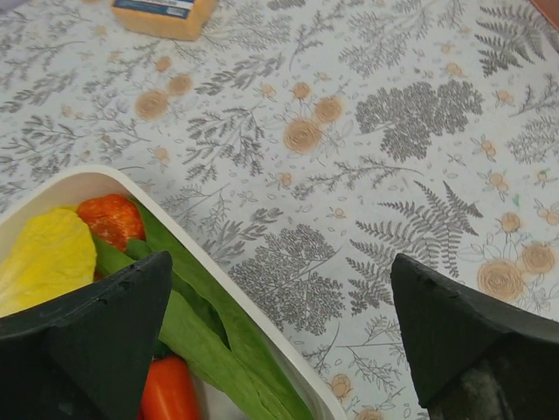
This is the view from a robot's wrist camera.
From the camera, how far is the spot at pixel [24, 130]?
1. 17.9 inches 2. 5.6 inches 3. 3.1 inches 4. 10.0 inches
1
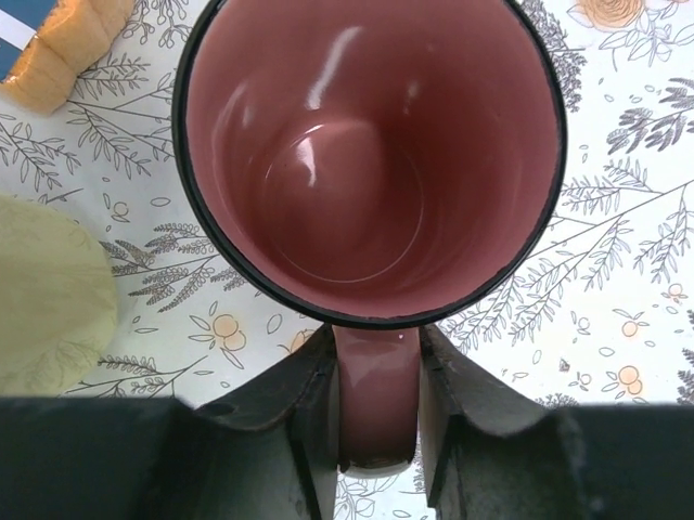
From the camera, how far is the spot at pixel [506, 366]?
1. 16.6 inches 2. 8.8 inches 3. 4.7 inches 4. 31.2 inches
2
